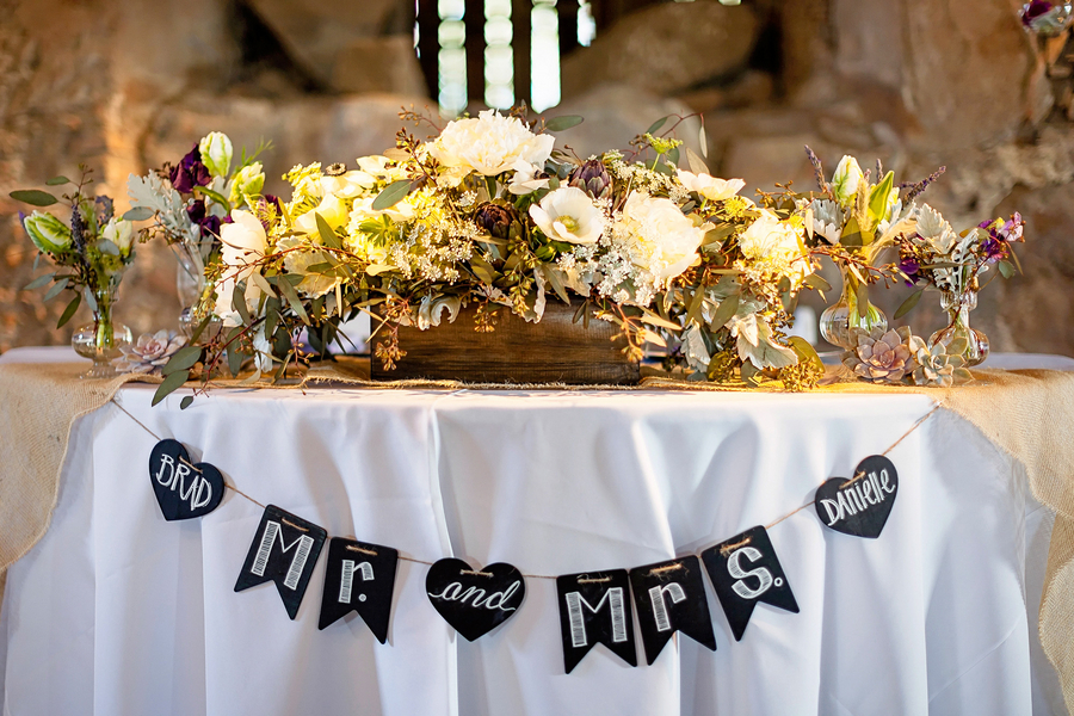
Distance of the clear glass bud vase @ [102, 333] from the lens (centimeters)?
It's roughly 121.2 centimeters from the lens.
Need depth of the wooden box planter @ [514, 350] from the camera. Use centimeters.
Its depth is about 105.9 centimeters.
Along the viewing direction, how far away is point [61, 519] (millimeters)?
Roughly 1046 millimeters.
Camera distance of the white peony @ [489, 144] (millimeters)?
That's 940 millimeters.
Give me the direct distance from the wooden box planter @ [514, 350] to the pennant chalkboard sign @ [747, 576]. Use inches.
Straight line: 14.5 inches.
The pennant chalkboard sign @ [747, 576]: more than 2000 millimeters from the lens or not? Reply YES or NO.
NO.
